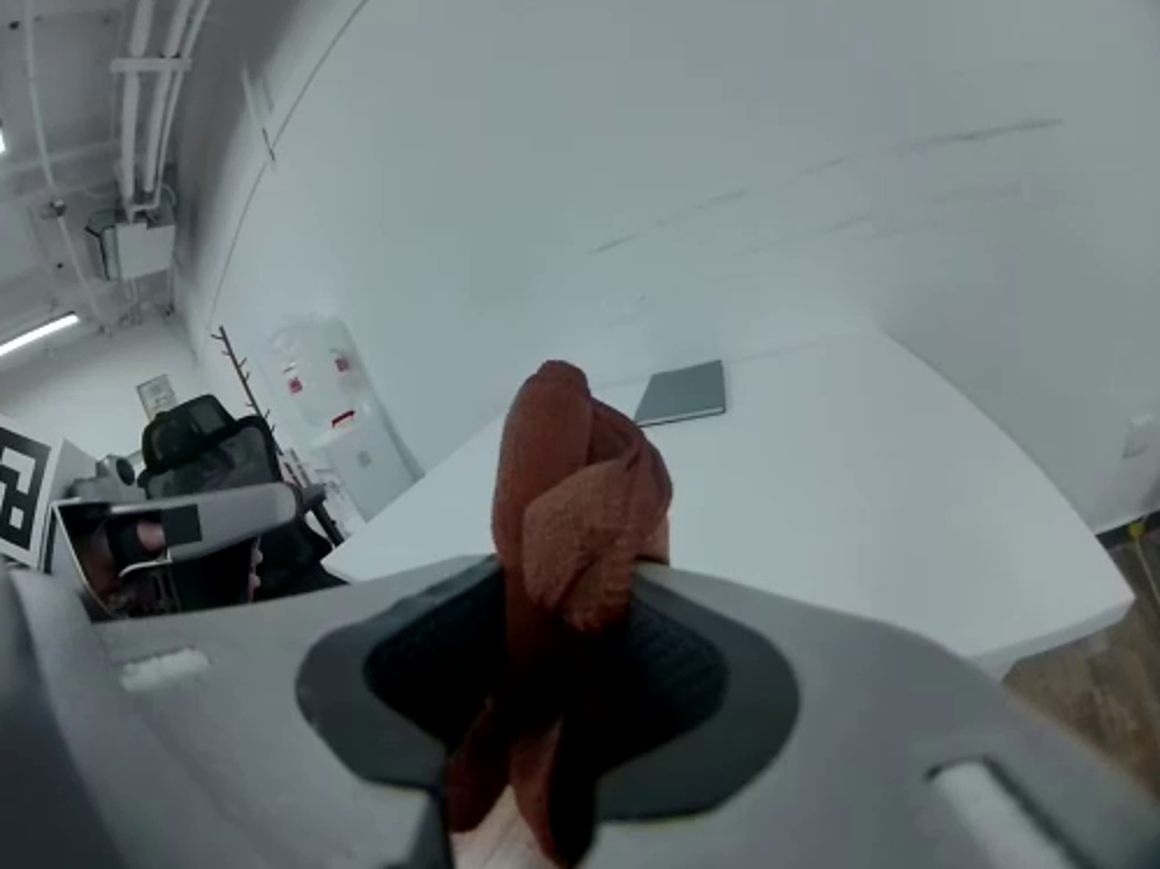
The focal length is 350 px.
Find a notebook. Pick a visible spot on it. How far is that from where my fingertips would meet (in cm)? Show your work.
Where the fingertips would meet: at (518, 555), depth ~ 10.7 cm
Notebook: at (682, 391), depth ~ 64.1 cm
Ahead = object depth - fingertip depth = 64.1 - 10.7 = 53.4 cm
Right of the fingertips ~ 27.7 cm
Down from the fingertips ~ -5.0 cm
Distance = sqrt(ahead**2 + right**2 + down**2) = sqrt(53.4**2 + 27.7**2 + (-5.0)**2) = 60.4 cm
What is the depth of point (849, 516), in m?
0.26
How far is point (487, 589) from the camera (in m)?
0.09
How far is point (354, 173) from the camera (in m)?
1.03
